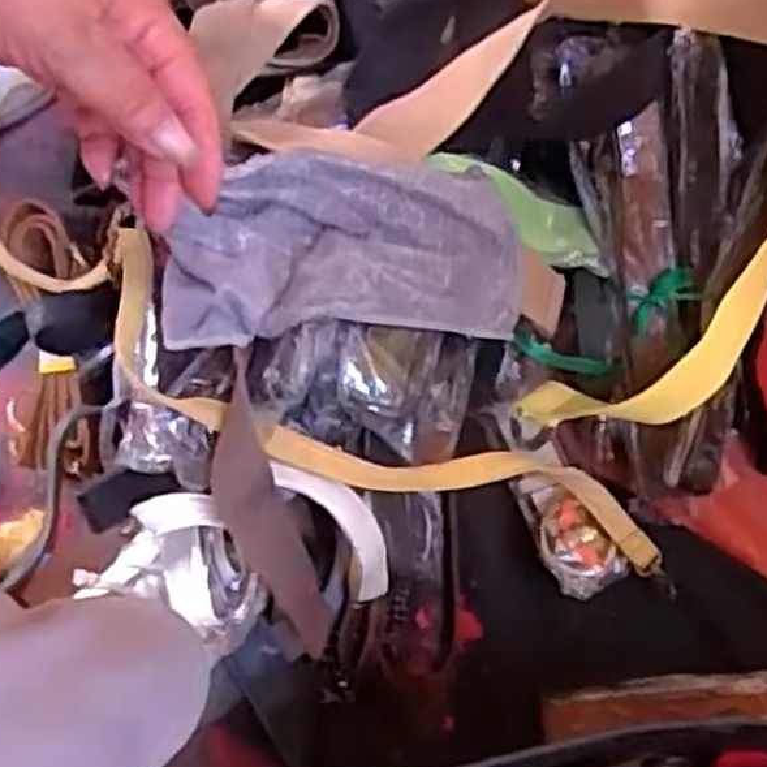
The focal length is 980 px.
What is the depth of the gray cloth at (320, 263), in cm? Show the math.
Edge pixels: (164, 258), (522, 249)
Real size ≈ 19.5 cm
Apparent size = √((522 − 164)² + (258 − 249)²) = 358 px
Distance from the camera = focal length × real size ÷ apparent size = 980 × 19.5 ÷ 358 = 53.4 cm
